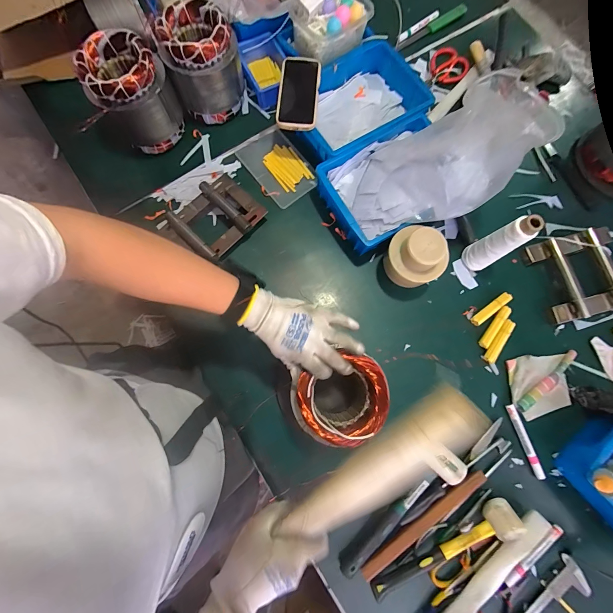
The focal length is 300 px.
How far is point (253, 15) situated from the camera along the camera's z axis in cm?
64.6

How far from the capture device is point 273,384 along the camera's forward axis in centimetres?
58.5

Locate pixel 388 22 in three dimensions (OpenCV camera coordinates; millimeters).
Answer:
(190, -659, 686)

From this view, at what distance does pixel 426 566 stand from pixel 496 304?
0.509 metres

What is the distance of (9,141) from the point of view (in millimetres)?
1546

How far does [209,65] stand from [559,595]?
1181mm

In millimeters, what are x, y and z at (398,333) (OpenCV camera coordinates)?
(198, 59, 633)

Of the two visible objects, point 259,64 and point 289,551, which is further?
point 259,64

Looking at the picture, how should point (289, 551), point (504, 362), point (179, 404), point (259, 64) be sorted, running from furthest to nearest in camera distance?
point (259, 64), point (504, 362), point (179, 404), point (289, 551)

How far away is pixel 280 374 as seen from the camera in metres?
0.593

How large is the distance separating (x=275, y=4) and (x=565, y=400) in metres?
1.021

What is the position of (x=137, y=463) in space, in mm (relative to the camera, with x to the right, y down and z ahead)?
(-144, 133, 251)

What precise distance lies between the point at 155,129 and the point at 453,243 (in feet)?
2.274

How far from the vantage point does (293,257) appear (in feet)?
2.144

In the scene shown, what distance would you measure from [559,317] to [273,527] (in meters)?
0.676

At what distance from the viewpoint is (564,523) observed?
563 mm

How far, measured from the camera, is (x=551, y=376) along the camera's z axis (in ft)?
1.965

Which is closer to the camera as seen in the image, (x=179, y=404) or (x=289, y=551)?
(x=289, y=551)

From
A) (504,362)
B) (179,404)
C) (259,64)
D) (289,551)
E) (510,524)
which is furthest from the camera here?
(259,64)

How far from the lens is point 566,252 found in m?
0.659

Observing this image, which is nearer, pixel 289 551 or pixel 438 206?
pixel 289 551

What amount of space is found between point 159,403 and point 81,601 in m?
0.209

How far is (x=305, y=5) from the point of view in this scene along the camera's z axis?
61.3 cm
